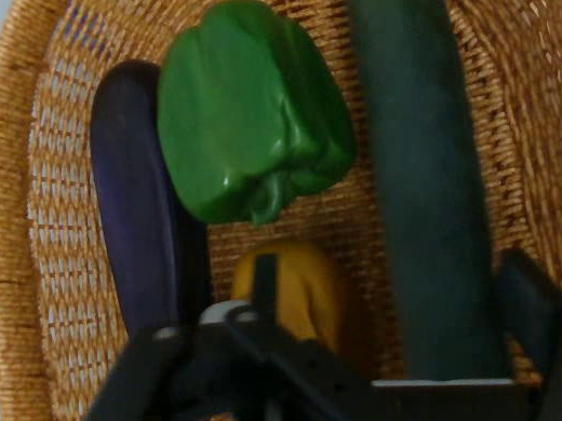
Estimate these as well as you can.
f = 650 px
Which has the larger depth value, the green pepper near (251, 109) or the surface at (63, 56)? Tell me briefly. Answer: The surface at (63, 56) is more distant.
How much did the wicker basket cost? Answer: I can't tell the basket's price from a photo.
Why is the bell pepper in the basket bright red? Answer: The bell pepper isn't red; it's green.
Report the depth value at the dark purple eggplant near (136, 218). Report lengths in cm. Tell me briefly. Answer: I'd say 27.4 centimetres.
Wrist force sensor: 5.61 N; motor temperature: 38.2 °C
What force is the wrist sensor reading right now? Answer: 5.61 N
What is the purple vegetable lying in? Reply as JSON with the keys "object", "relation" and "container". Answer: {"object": "purple eggplant", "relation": "in", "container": "wicker basket"}
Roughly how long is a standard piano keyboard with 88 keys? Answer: A standard 88-key piano keyboard is about 1.2 metres long.
